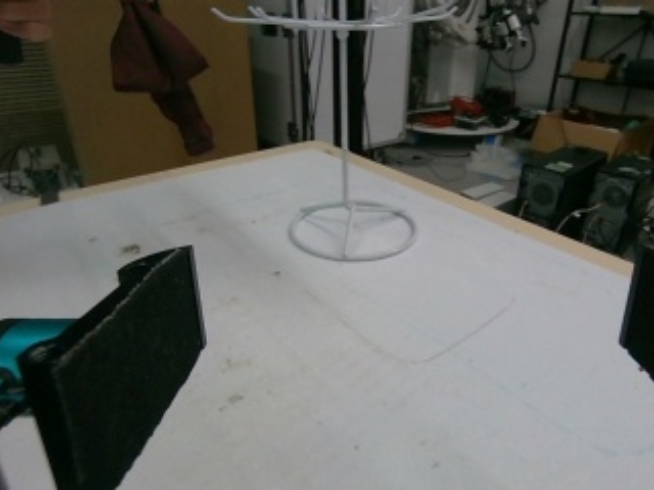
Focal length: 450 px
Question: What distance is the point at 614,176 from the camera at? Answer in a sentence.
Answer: The distance between the lens and the point at 614,176 is 1.48 meters.

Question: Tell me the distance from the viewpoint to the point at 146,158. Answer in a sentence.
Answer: The point at 146,158 is at a depth of 1.82 meters.

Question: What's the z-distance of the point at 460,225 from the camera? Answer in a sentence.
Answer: The camera sees the point at 460,225 at a depth of 0.49 meters.

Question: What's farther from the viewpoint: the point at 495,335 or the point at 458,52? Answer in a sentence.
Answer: Between the point at 495,335 and the point at 458,52, the object deeper in the scene is the point at 458,52.

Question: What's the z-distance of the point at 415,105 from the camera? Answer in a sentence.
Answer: From where the picture was taken, the point at 415,105 is about 2.95 meters away.

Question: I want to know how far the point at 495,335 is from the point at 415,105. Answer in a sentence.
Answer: The segment joining the point at 495,335 and the point at 415,105 has a length of 2.85 meters.

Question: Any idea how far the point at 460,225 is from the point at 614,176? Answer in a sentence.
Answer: Between the point at 460,225 and the point at 614,176, the distance is 1.34 meters.

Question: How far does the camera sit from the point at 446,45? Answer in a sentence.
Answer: Relative to the camera, the point at 446,45 sits at a depth of 2.77 meters.

